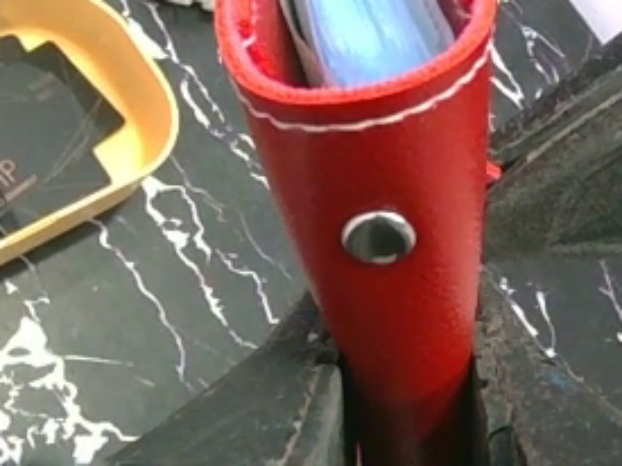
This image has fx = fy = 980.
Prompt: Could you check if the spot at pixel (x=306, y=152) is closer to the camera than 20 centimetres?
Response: Yes.

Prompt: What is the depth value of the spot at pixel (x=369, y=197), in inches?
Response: 3.5 inches.

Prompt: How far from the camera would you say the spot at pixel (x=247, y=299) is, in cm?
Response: 49.4 centimetres.

